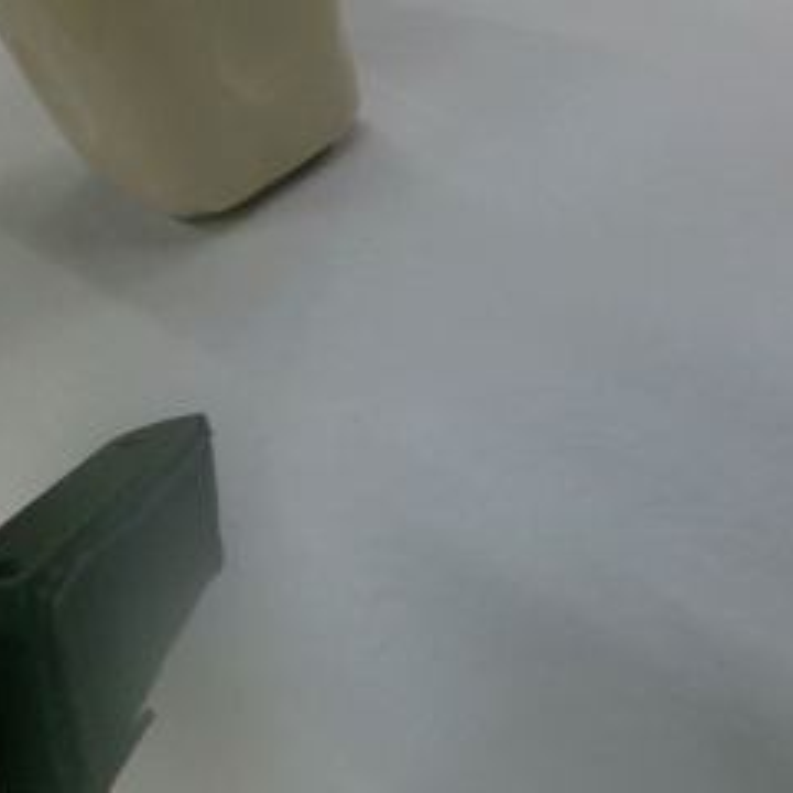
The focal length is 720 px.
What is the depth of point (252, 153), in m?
0.209
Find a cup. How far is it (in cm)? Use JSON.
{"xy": [203, 84], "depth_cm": 18.8}
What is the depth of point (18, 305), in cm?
20.7
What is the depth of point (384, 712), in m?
0.126
